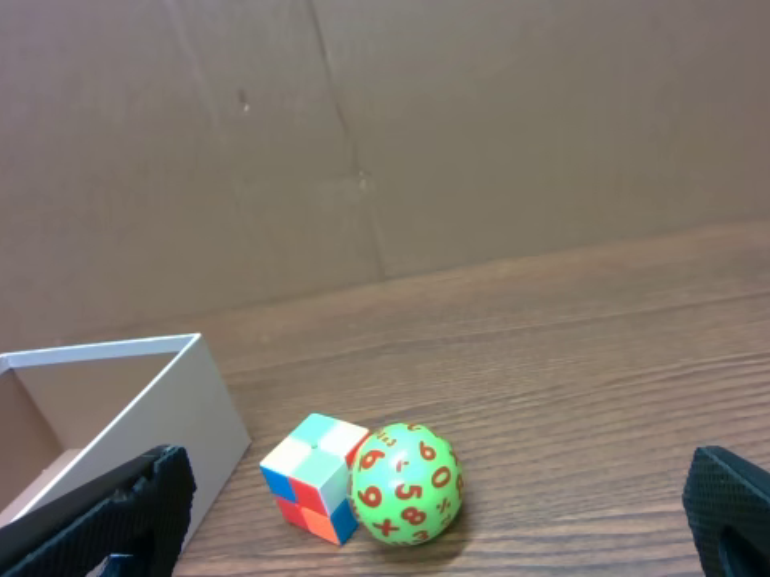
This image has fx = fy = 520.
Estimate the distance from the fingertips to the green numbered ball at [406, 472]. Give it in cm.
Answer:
19.0cm.
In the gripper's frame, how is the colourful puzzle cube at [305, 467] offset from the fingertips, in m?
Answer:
0.075m left, 0.152m down, 0.161m forward.
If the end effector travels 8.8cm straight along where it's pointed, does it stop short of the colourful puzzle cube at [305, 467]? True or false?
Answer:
True.
